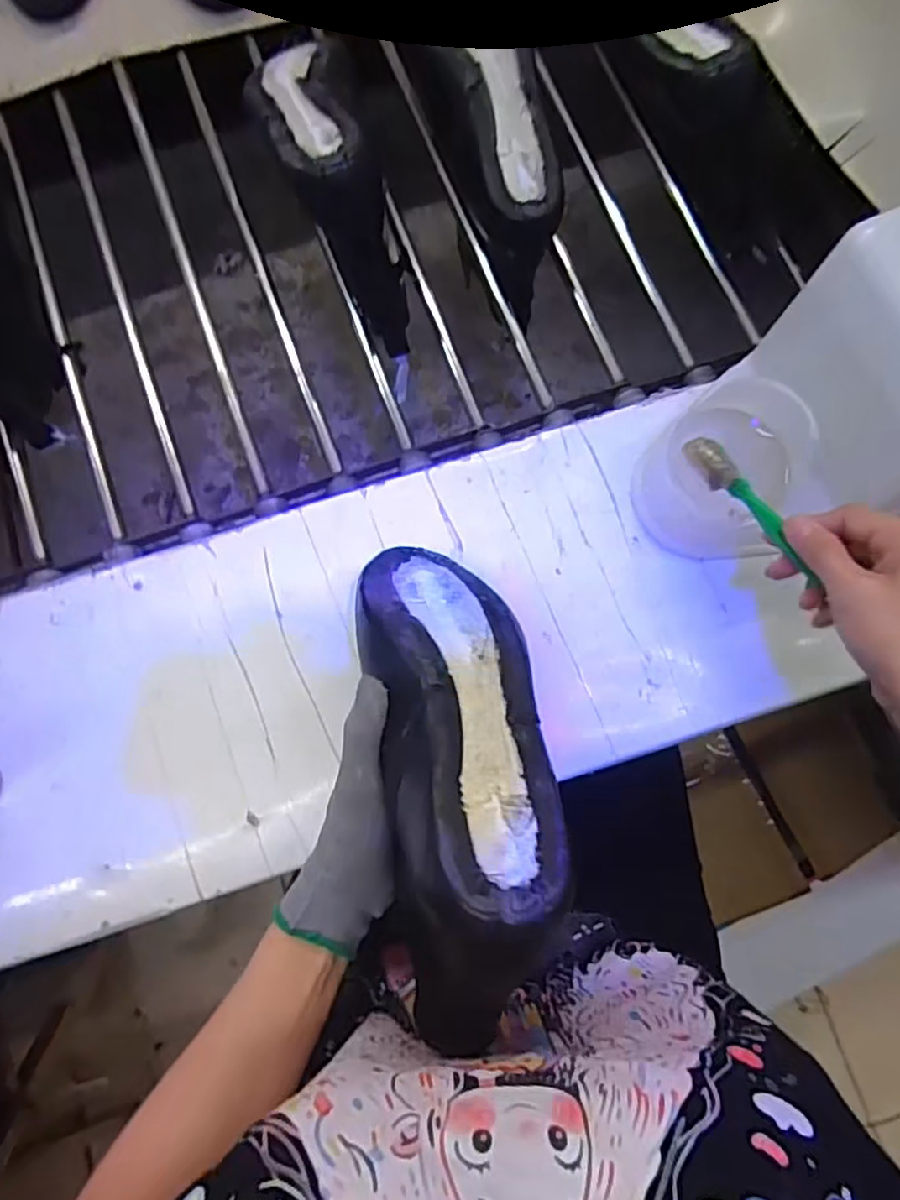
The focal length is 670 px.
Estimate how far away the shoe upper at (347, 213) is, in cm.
49.3
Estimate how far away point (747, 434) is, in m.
0.398
